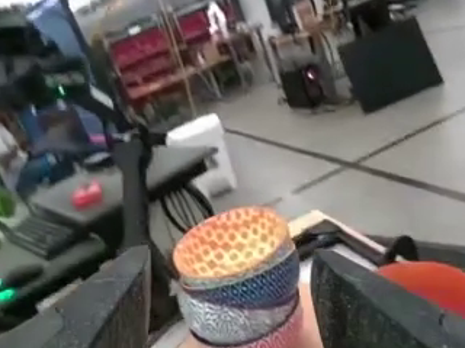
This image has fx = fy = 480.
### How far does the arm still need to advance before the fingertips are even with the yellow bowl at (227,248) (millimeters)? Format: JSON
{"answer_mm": 360}

